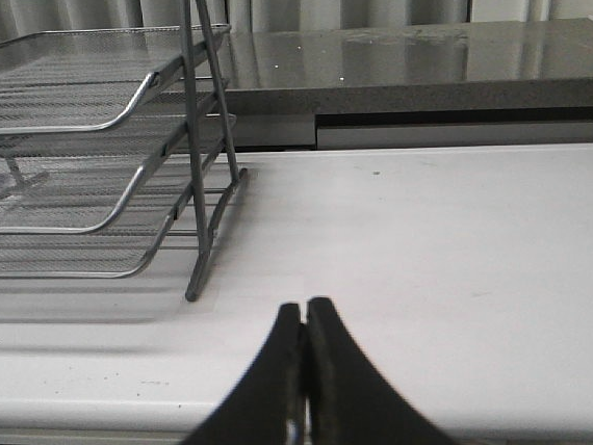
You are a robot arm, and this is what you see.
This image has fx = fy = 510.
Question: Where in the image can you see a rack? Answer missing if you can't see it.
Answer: (195, 172)

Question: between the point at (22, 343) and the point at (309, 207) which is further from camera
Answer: the point at (309, 207)

